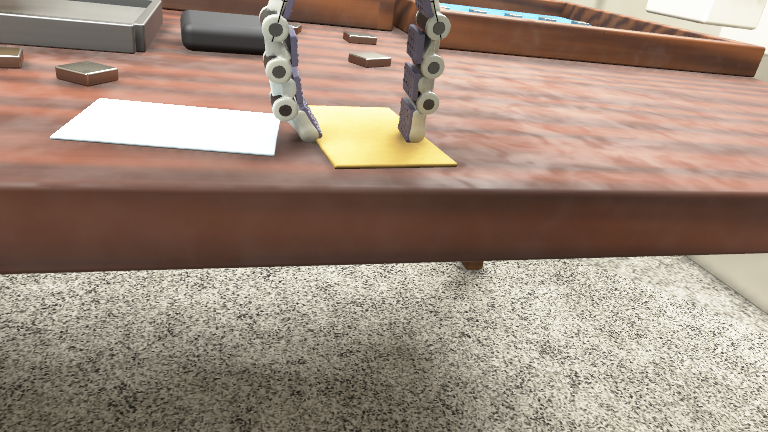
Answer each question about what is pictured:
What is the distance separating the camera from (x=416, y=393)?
1.252 m

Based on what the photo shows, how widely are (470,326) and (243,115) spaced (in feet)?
4.058

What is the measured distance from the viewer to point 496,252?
13.35 inches

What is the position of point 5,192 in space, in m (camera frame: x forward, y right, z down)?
(0.250, -0.172, -0.011)

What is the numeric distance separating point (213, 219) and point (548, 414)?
1.159 metres

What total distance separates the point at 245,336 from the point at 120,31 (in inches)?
38.69

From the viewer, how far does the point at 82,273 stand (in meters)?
1.495

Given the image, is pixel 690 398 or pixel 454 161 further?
pixel 690 398

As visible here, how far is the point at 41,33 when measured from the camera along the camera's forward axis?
47.4 cm

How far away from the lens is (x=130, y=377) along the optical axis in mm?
1185

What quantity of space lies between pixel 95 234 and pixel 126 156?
4.7 centimetres

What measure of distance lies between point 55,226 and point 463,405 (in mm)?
1114

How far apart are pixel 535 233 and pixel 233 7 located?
615 millimetres

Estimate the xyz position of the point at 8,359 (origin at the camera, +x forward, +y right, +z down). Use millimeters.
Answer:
(1186, -809, 309)

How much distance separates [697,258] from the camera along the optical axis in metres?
2.017

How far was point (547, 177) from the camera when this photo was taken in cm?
34.8

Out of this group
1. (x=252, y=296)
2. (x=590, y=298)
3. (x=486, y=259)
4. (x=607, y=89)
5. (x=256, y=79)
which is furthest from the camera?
(x=590, y=298)

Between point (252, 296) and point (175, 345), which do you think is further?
point (252, 296)

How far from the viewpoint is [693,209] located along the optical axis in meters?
0.365

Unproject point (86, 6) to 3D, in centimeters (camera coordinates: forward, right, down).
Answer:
(60.4, -32.7, -23.0)

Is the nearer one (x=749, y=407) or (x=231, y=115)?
(x=231, y=115)

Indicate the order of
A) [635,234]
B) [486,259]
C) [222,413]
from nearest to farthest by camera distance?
1. [486,259]
2. [635,234]
3. [222,413]

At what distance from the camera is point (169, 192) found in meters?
0.269
